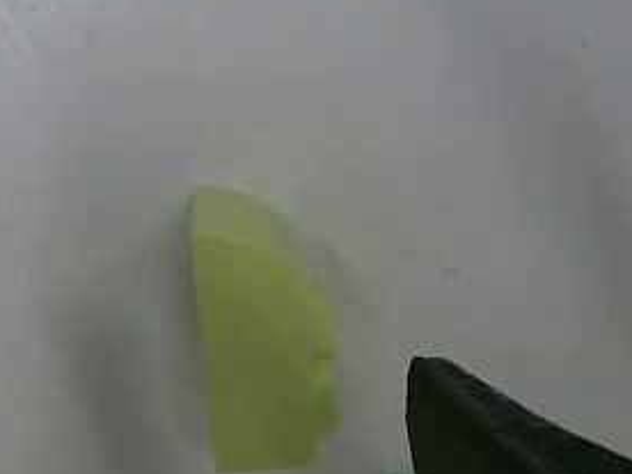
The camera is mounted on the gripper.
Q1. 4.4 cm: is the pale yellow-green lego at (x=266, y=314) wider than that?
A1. no

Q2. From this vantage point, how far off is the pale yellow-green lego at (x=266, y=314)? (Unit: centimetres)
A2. Measured from the camera, the pale yellow-green lego at (x=266, y=314) is 15.6 cm away.

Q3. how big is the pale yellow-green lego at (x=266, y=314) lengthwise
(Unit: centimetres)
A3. The length of the pale yellow-green lego at (x=266, y=314) is about 5.2 cm.

